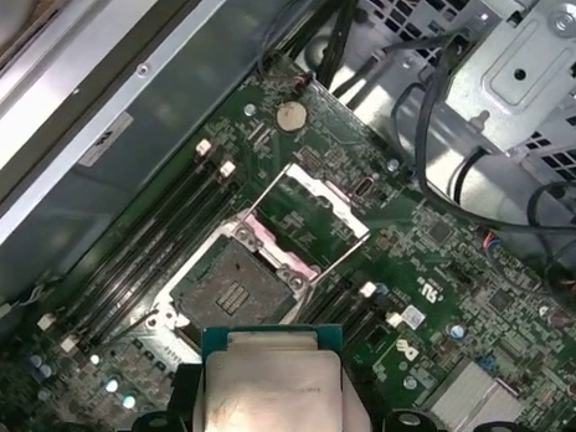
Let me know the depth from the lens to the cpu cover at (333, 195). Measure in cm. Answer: The depth is 32.4 cm.
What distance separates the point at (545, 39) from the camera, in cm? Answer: Maybe 25.3 cm.
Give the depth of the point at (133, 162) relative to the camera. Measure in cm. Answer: 26.5 cm.
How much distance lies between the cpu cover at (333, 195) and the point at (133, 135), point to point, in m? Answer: The distance is about 0.140 m.
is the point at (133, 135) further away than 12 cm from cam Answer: yes
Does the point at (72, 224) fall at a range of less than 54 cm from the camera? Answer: yes
